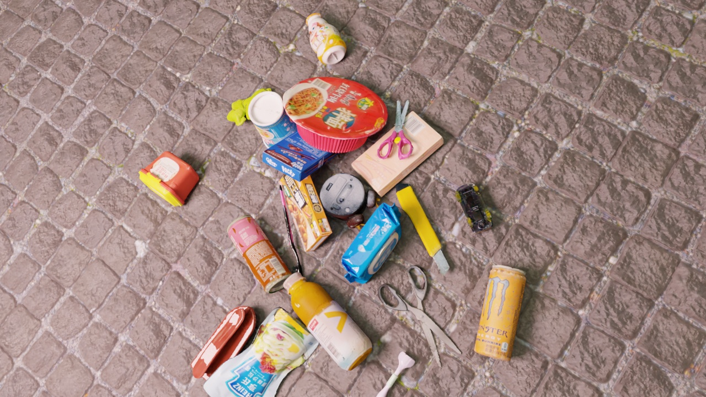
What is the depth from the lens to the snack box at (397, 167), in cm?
94.5
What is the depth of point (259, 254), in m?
0.91
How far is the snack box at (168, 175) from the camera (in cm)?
100.9
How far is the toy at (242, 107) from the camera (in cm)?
103.8
